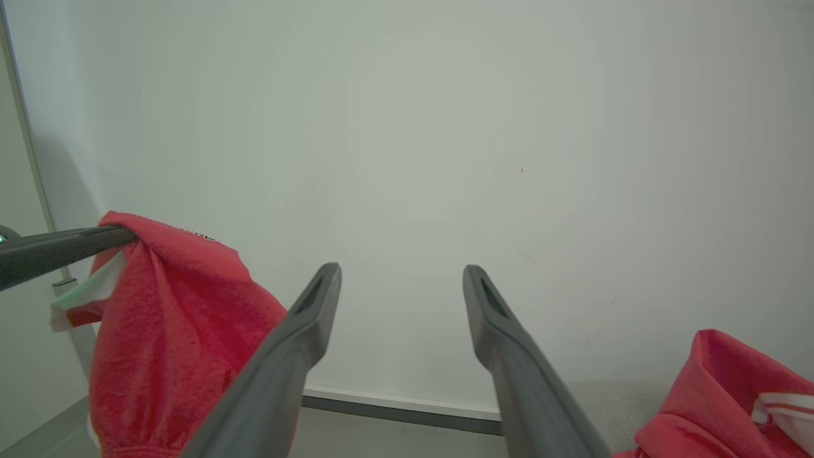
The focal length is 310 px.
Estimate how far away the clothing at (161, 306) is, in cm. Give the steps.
Real span ~ 13.6 cm
Edge pixels: (89, 401), (213, 240)
Span in pixels = sqrt((213 - 89)**2 + (401 - 240)**2) = 203 px
Depth = focal length * real span / span in pixels = 310 * 13.6 / 203 = 20.8 cm
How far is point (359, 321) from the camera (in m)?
0.711
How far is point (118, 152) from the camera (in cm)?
72.2
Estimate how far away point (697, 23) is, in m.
0.432
